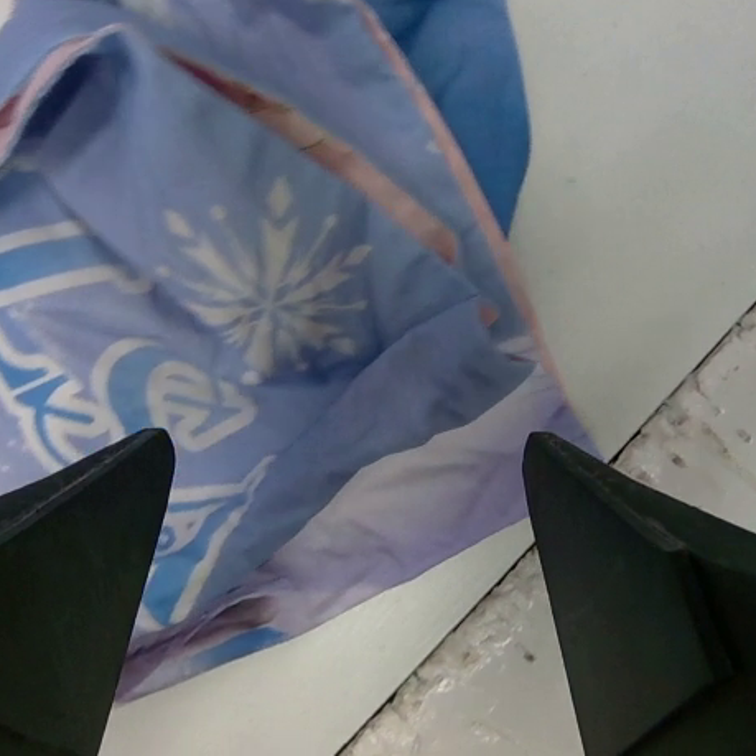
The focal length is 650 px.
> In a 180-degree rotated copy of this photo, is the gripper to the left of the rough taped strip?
no
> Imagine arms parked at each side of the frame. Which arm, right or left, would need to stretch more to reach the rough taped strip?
left
